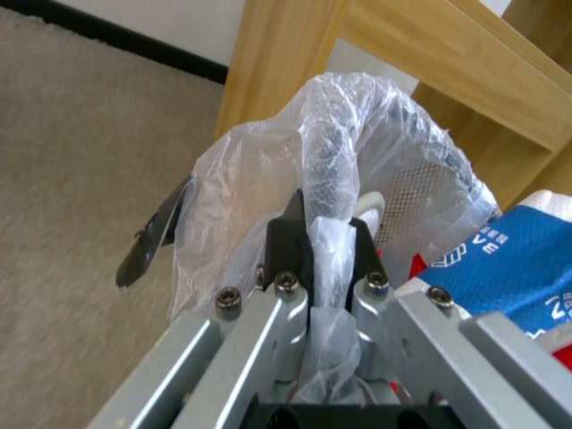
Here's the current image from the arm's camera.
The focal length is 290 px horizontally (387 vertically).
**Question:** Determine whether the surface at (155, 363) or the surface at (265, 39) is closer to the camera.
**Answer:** The surface at (155, 363)

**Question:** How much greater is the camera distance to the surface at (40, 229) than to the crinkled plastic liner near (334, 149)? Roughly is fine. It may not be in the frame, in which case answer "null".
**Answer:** Approx. 36 cm

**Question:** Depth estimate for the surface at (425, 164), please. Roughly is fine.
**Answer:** Approx. 19 cm

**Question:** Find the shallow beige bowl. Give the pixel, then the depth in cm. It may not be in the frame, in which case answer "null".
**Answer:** null

